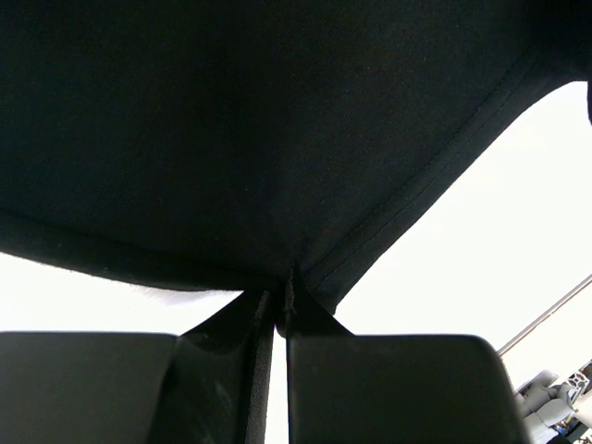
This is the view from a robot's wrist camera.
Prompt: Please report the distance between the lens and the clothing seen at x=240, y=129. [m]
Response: 0.105 m

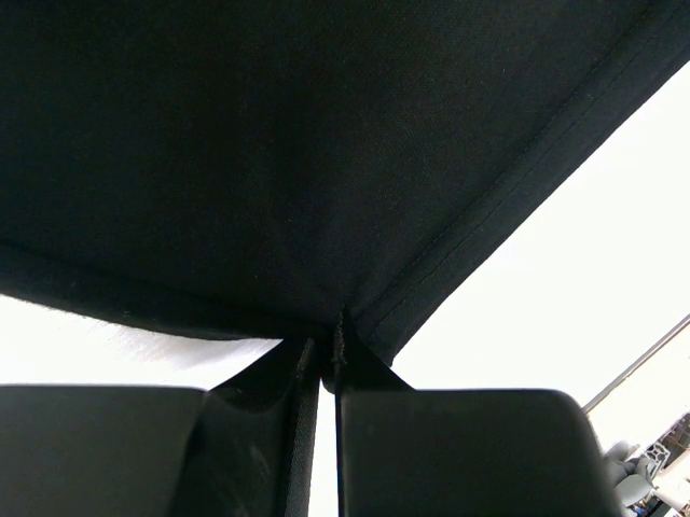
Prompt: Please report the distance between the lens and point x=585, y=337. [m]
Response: 0.302 m

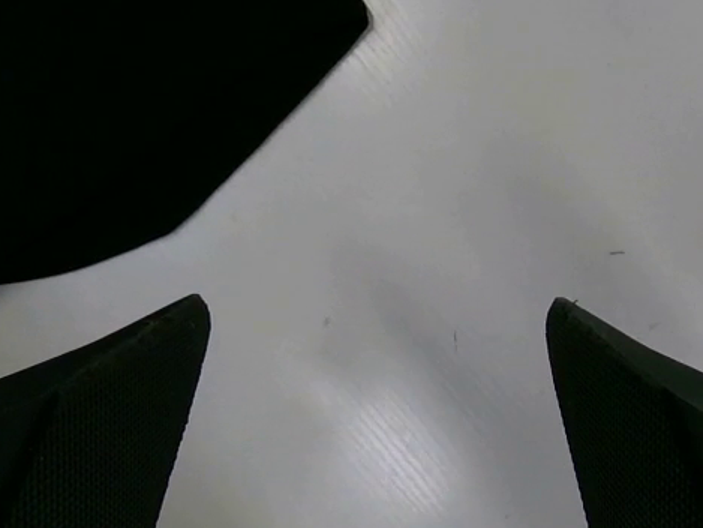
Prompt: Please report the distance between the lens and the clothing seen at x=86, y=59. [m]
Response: 0.302 m

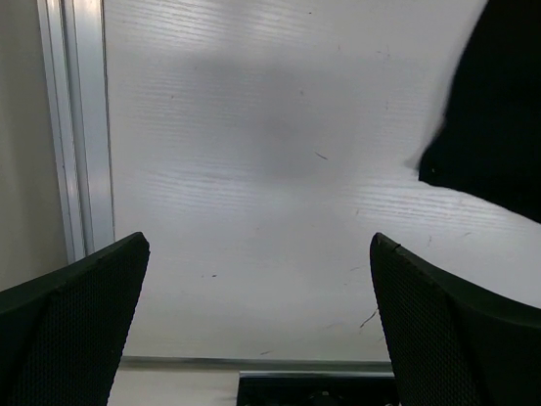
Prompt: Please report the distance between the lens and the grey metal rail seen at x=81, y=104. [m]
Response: 0.298 m

